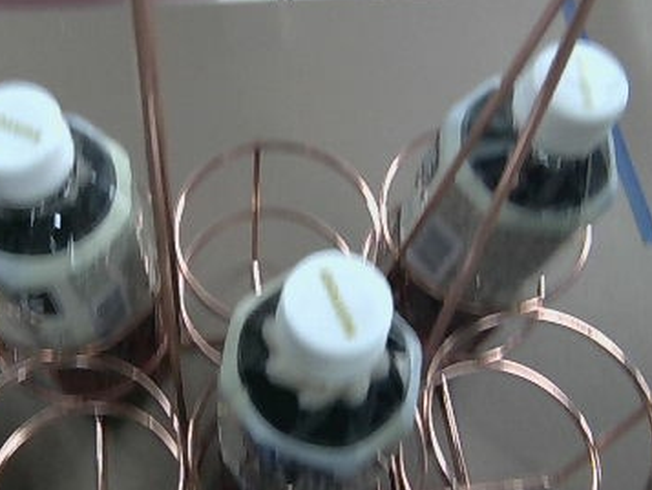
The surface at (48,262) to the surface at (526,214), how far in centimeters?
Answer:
17.4 centimeters
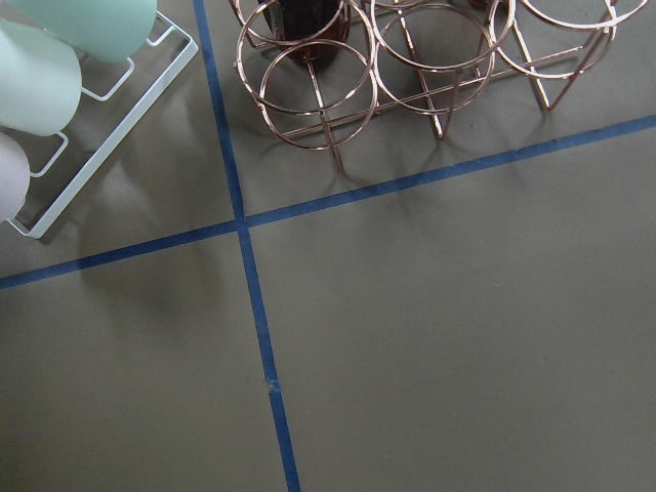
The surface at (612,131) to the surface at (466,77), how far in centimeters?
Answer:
12.3 centimeters
